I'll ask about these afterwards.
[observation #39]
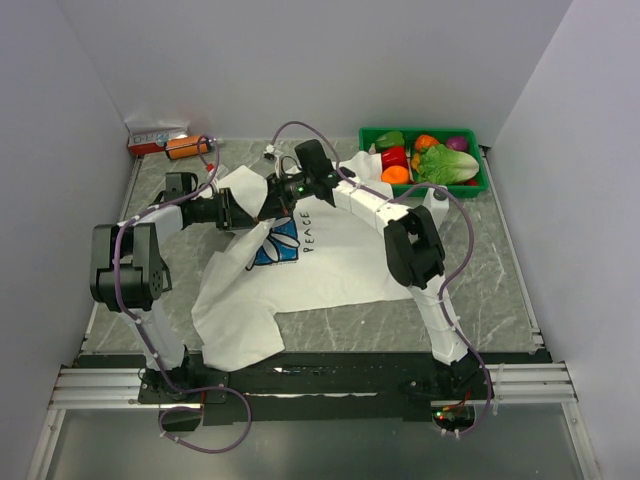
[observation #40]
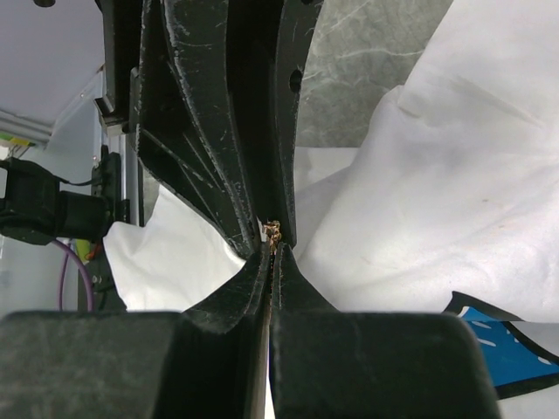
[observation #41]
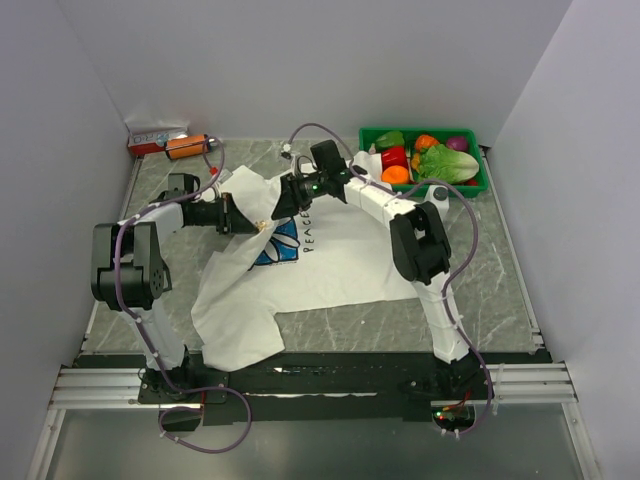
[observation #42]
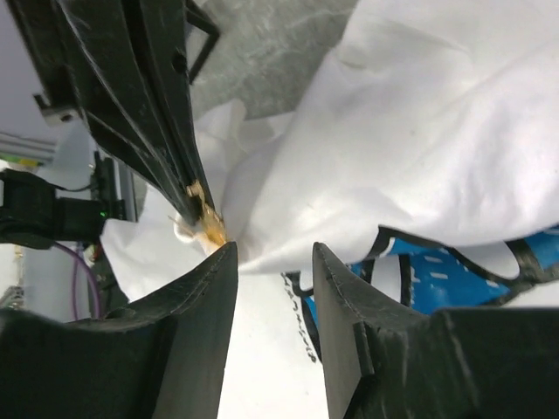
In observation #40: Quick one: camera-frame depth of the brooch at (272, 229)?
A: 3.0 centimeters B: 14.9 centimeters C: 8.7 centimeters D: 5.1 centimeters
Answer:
B: 14.9 centimeters
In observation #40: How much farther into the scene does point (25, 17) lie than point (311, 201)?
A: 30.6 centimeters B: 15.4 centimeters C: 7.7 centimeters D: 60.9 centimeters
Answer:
A: 30.6 centimeters
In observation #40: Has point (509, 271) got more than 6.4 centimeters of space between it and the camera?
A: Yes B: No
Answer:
A: Yes
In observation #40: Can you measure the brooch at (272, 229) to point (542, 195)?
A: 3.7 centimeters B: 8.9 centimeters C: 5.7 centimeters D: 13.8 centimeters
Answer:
D: 13.8 centimeters
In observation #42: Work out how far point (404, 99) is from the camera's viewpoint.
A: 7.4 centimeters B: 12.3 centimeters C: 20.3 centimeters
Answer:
C: 20.3 centimeters
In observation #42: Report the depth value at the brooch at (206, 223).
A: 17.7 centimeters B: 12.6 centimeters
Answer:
A: 17.7 centimeters
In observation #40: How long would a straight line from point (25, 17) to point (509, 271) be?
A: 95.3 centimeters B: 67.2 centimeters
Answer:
B: 67.2 centimeters
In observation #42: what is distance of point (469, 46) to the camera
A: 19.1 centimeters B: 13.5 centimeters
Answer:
A: 19.1 centimeters
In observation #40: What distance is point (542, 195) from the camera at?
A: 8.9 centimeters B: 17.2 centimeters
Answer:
B: 17.2 centimeters
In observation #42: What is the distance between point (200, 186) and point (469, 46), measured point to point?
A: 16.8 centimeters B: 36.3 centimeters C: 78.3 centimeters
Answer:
A: 16.8 centimeters
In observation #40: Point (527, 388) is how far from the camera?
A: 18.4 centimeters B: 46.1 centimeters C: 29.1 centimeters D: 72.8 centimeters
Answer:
A: 18.4 centimeters
